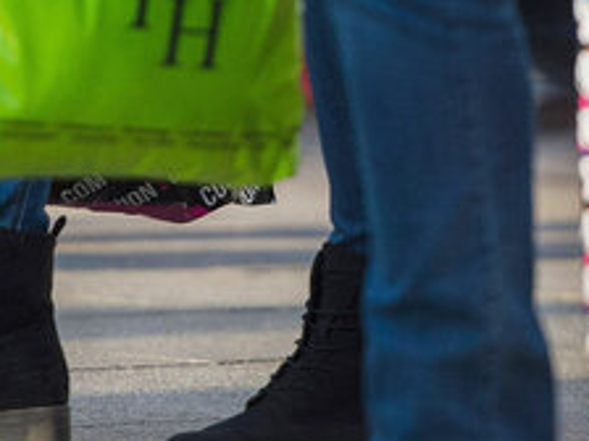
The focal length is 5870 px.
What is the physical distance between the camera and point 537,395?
5.18m

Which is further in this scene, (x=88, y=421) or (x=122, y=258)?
(x=122, y=258)

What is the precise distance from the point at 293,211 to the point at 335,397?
849cm

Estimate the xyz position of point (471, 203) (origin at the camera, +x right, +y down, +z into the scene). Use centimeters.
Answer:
(15, -1, 509)

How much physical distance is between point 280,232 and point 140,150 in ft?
27.9

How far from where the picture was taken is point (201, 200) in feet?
24.6

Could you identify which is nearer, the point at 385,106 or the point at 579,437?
the point at 385,106

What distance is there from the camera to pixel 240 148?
6.05 m

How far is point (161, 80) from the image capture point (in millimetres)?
5906

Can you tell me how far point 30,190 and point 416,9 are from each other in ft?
7.50

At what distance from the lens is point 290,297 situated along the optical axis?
1155 centimetres

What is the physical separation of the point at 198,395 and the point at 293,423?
1.56 m

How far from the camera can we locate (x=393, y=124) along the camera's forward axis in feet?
16.8

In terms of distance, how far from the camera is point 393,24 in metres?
5.12

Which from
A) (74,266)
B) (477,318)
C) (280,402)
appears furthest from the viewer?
(74,266)

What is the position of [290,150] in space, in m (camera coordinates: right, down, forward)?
(0.00, -0.07, 6.11)

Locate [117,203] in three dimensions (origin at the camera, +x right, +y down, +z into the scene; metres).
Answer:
(-0.23, -0.02, 7.50)

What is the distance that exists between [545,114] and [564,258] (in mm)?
11043

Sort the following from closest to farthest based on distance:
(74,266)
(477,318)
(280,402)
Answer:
(477,318) < (280,402) < (74,266)

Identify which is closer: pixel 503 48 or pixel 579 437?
pixel 503 48

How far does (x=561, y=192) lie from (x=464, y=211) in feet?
40.4

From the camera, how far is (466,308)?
16.6 ft

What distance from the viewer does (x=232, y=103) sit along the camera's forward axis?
602 cm
